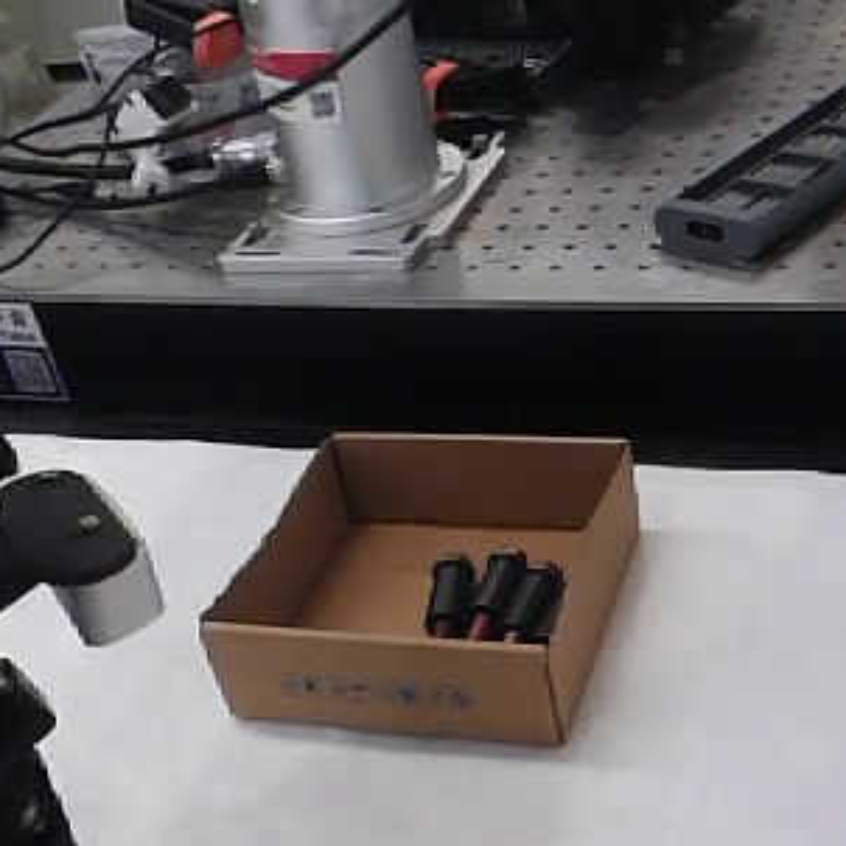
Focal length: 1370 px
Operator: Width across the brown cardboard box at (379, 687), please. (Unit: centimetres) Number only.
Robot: 16
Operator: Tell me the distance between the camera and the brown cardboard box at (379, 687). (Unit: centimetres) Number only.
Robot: 54
